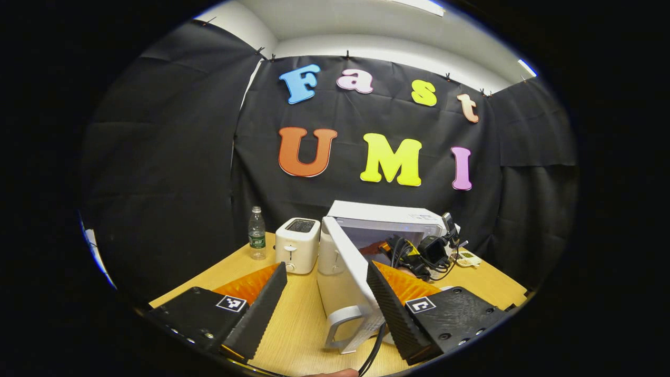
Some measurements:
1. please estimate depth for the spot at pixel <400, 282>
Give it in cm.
Roughly 10 cm.
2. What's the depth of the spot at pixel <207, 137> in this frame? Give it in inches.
It's 24 in away.
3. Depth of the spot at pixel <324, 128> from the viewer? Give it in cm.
It's about 85 cm away.
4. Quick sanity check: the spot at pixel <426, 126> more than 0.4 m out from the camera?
Yes.
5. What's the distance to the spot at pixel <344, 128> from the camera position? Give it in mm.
It's roughly 845 mm from the lens.
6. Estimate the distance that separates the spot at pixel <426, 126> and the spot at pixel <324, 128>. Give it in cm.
Just about 60 cm.
